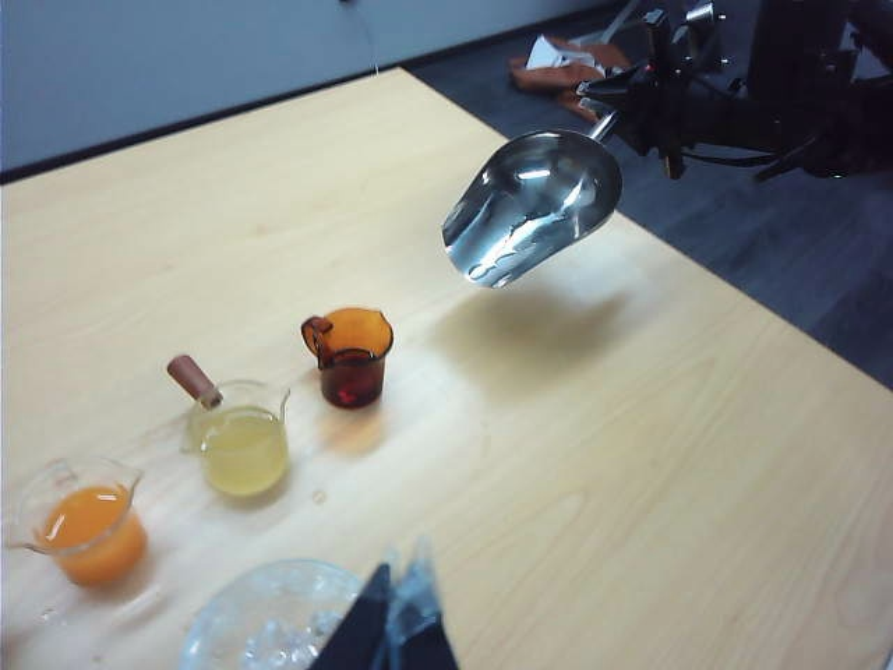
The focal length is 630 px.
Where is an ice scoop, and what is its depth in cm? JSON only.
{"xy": [533, 205], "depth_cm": 53.4}
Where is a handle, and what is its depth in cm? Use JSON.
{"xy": [604, 127], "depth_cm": 59.0}
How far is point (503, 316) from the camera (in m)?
0.59
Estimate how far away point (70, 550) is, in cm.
34.5
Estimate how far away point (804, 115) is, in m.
0.45
